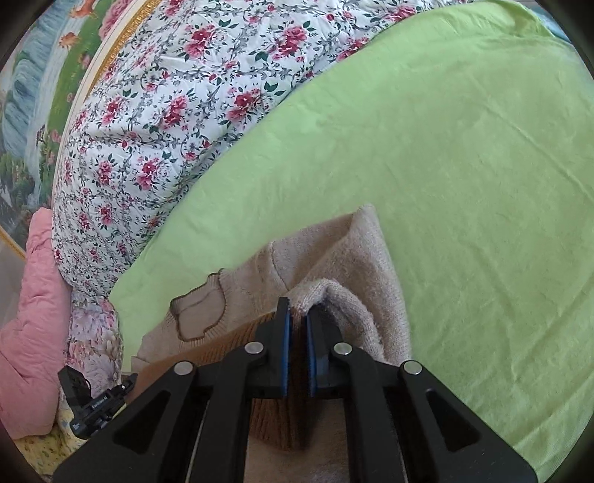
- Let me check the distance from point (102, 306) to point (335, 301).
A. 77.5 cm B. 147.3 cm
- A
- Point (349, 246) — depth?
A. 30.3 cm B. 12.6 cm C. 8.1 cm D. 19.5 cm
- B
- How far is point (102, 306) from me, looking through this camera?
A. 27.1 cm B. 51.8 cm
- B
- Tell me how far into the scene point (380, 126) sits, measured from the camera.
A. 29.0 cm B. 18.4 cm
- B
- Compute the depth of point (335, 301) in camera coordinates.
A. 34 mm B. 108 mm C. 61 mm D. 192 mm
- B
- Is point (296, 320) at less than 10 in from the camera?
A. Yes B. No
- A
